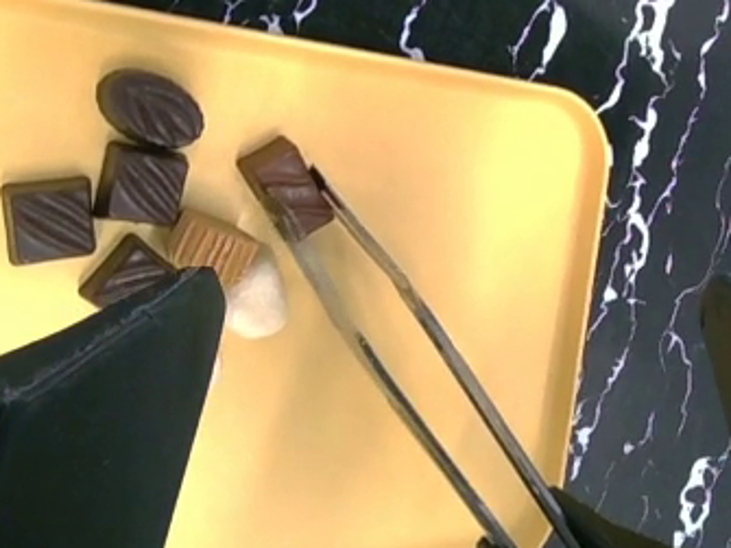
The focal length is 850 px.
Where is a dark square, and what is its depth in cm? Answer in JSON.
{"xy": [142, 180], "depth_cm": 28.2}
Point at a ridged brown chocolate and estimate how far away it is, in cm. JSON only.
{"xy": [147, 108], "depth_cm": 28.2}
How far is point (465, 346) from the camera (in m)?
0.370
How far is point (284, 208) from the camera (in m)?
0.313
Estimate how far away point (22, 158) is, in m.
0.275
